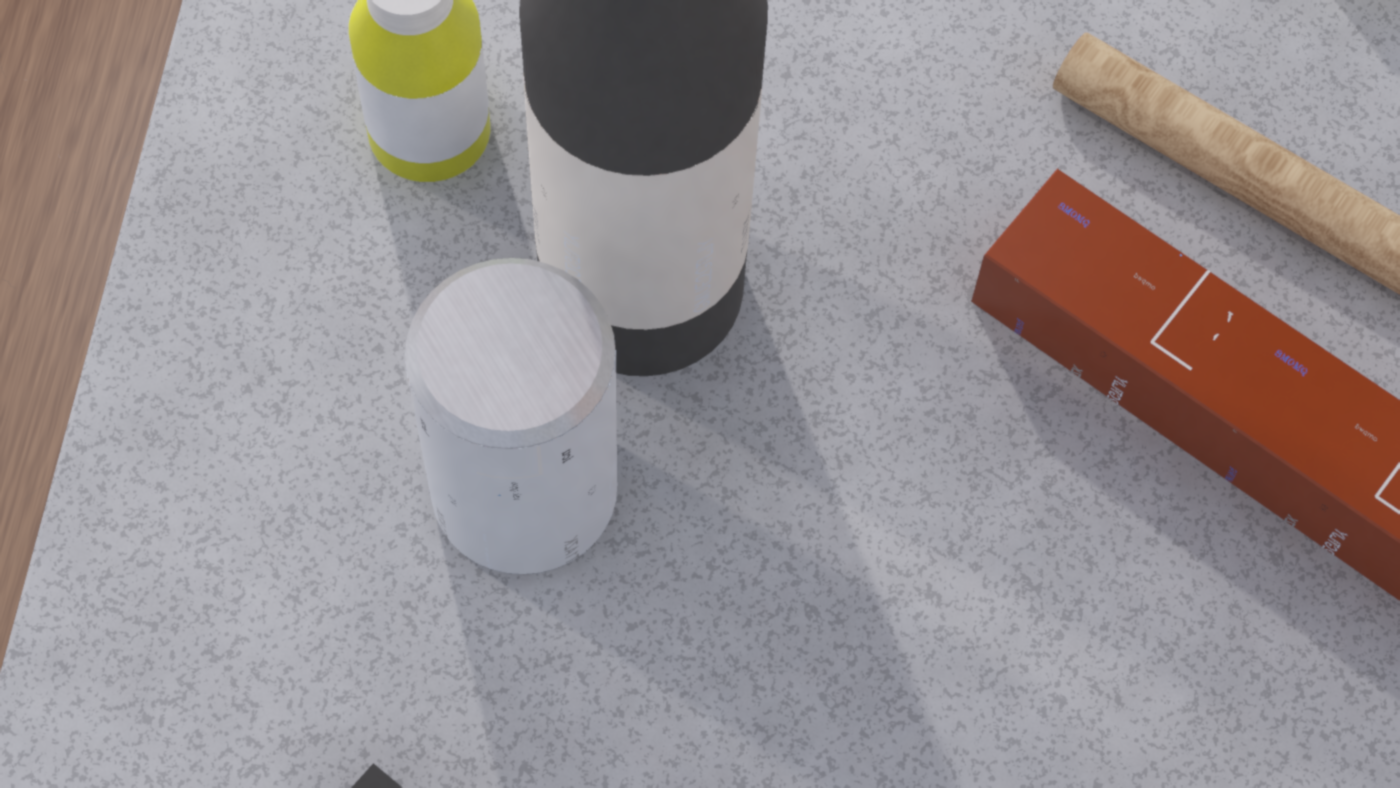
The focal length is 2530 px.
- Say whether the can at pixel 516,413 is located less than 500 mm from the camera that shot this.
= Nope.
- How far from point 414,448 is the can at pixel 516,413? Use mm.
= 135
- In three-dimensional space, how far apart are point 491,443 and point 612,207? Use mm.
= 87
- Find the depth of point 414,448. Use mm.
= 912
- camera to point 766,57 distance pls
Use mm.
= 982
- Guess how far point 1358,488 is from the lens. Use mm.
= 872
